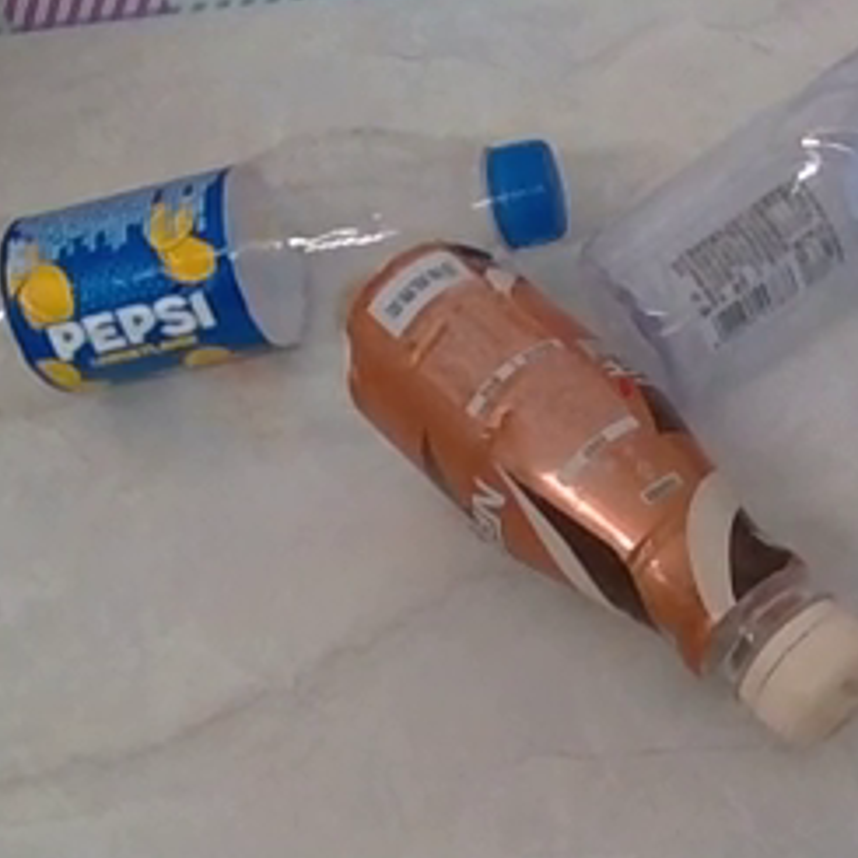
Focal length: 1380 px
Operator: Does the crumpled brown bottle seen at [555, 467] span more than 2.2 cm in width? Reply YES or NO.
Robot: YES
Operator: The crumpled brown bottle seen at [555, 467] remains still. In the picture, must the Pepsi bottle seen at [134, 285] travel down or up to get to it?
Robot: down
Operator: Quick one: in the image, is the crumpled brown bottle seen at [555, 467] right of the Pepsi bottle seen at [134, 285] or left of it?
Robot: right
